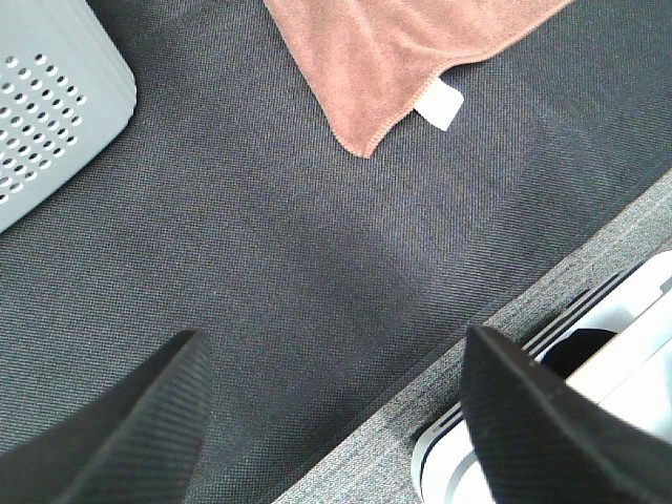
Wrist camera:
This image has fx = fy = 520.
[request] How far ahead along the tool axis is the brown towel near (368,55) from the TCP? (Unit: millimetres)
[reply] About 270 mm along the axis.
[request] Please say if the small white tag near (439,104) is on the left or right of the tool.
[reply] The answer is right.
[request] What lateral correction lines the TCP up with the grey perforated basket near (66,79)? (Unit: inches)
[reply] My estimate is 5.4 in left.
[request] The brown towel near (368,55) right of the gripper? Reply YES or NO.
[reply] YES
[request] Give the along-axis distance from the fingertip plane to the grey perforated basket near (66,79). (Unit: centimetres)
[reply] 18.6 cm forward.
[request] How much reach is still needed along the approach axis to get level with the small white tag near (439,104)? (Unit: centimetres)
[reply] Approx. 24.8 cm.
